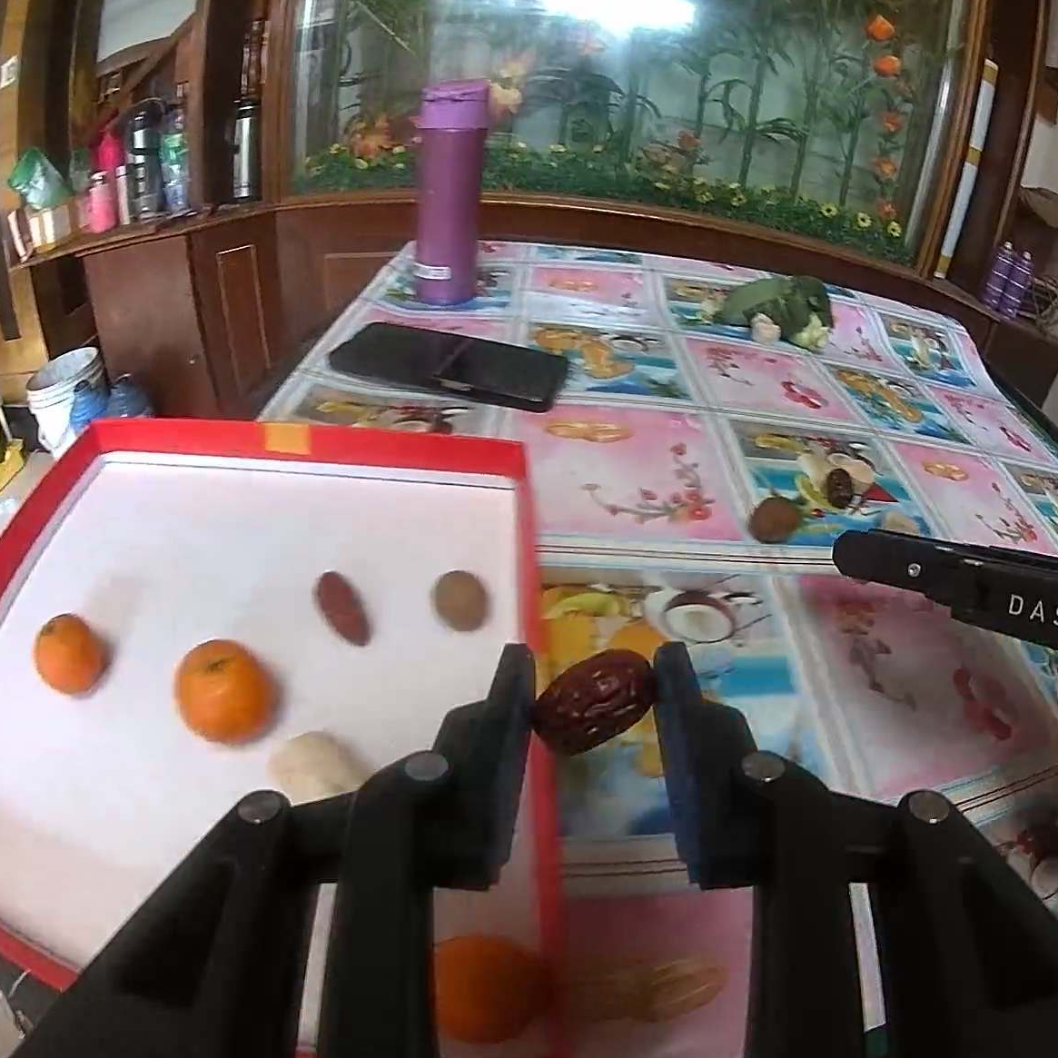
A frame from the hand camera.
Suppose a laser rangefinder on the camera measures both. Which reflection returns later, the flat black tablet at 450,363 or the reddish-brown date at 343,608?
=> the flat black tablet
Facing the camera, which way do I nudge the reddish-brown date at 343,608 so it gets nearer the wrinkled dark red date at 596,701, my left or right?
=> left
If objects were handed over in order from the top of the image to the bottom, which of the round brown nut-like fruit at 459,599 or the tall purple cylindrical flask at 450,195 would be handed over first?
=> the tall purple cylindrical flask
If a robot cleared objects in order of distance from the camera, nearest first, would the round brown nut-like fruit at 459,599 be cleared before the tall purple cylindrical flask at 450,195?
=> yes
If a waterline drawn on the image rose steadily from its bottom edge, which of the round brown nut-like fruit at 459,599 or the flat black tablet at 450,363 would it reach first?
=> the round brown nut-like fruit
